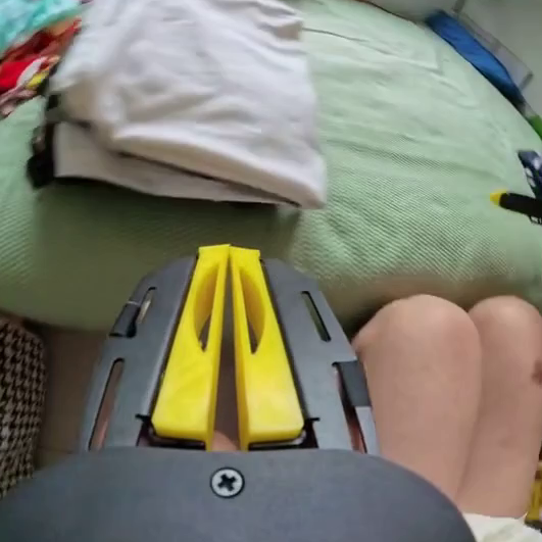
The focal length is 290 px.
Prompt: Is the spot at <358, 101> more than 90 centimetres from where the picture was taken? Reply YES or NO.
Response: NO

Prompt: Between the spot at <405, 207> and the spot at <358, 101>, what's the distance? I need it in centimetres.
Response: About 26 centimetres, straight-line.

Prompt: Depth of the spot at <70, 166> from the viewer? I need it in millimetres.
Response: It's roughly 193 millimetres from the lens.

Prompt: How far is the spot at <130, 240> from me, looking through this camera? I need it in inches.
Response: Somewhere near 12 inches.

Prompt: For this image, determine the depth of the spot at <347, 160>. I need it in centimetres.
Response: The depth is 42 centimetres.

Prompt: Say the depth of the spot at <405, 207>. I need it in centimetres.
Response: Roughly 40 centimetres from the viewpoint.

